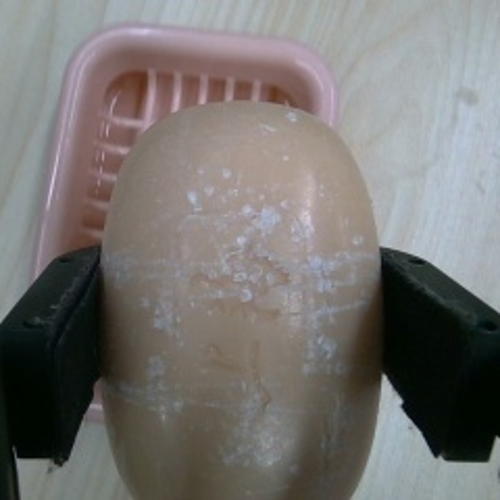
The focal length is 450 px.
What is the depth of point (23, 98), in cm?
17.4
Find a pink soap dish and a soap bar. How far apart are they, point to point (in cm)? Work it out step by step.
Pink soap dish: at (148, 69), depth ≈ 14.8 cm
Soap bar: at (242, 307), depth ≈ 7.5 cm
Difference across the image ≈ 7.2 cm
Depth difference = 14.8 − 7.5 = 7.3 cm
Straight-line distance = √(difference across the image² + depth difference²) = √(7.2² + 7.3²) = 10.3 cm
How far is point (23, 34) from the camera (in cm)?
17.5
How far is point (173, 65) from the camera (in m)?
0.146
